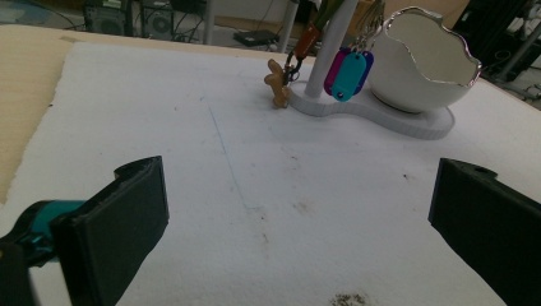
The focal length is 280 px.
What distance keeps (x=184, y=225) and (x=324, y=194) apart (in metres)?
0.113

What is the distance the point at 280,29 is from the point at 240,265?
2.357 m

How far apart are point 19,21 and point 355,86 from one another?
2.212m

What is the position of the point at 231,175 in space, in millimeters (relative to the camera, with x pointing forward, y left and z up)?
(220, 31, -18)

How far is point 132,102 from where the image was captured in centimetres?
25.9

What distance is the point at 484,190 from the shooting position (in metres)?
0.072

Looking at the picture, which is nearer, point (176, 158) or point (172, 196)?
point (172, 196)

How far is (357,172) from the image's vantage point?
26.1 centimetres

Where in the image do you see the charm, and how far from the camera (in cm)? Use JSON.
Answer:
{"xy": [277, 83], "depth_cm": 30.6}

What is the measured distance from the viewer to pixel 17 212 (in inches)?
6.19

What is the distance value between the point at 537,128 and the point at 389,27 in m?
0.370

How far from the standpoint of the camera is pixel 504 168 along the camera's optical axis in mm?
340

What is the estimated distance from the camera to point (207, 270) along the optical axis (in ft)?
0.518

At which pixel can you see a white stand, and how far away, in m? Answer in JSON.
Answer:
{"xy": [384, 115], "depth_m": 0.338}

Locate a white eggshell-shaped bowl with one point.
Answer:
(422,65)

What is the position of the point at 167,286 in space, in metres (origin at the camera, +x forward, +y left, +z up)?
(0.147, 0.055, -0.071)

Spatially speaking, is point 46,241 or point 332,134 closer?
point 46,241

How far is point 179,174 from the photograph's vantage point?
8.17 inches

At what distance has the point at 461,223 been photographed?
0.079 m

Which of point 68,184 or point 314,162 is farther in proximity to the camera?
point 314,162
